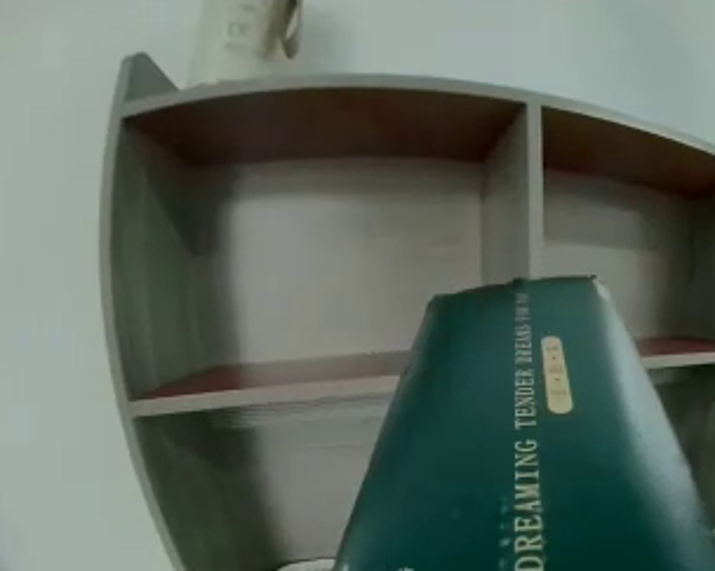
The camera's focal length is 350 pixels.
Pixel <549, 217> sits 0.378 meters from the camera.
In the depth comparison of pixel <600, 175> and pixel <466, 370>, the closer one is pixel <466, 370>.
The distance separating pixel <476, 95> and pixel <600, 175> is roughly 0.226 meters.
